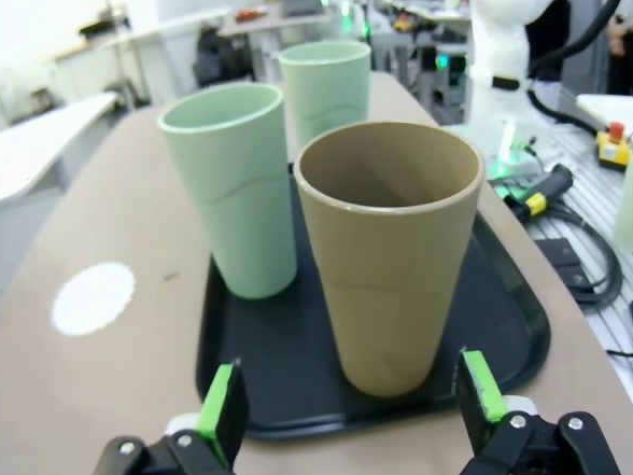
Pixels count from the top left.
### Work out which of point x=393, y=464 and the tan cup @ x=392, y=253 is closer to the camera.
tan cup @ x=392, y=253

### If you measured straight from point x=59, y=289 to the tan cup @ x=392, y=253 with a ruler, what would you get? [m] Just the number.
0.381

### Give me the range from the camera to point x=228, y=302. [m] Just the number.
0.330

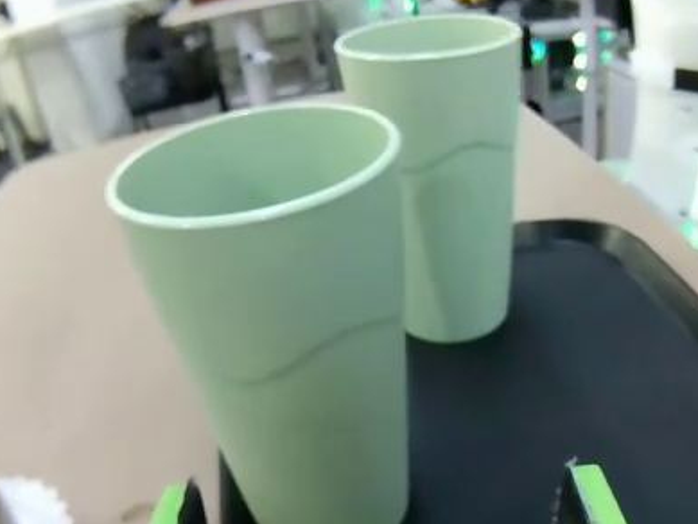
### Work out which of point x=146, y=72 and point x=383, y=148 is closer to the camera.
point x=383, y=148

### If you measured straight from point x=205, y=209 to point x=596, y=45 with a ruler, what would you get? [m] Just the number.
2.320

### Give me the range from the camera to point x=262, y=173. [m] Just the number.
0.227

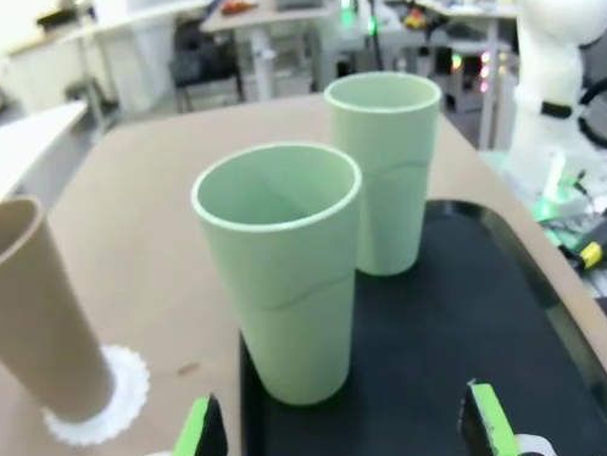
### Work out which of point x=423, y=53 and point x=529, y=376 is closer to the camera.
point x=529, y=376

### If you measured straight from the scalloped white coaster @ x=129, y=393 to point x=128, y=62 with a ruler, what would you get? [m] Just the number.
3.410

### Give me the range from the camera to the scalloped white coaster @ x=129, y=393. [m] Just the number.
0.313

